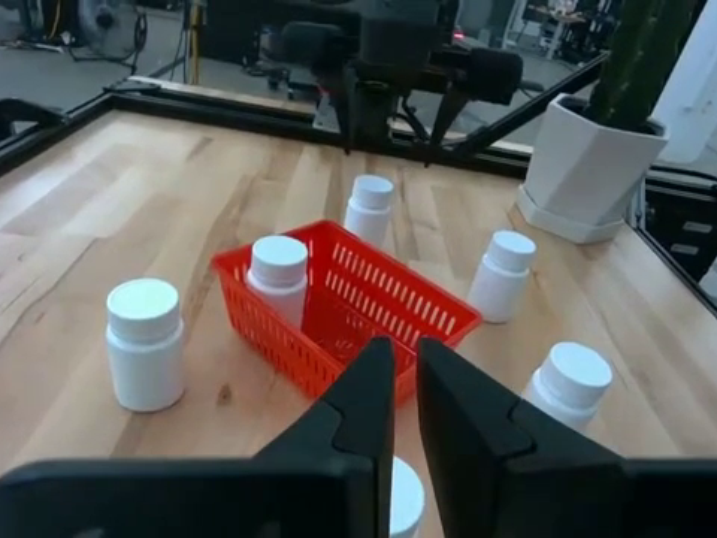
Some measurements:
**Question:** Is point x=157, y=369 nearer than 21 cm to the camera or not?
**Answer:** no

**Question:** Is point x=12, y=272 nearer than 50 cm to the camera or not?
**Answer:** yes

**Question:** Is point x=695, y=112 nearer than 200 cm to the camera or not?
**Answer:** no

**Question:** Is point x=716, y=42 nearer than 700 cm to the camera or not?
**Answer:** yes

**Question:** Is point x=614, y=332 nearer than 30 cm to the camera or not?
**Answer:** no

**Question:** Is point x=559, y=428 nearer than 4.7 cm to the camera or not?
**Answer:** no

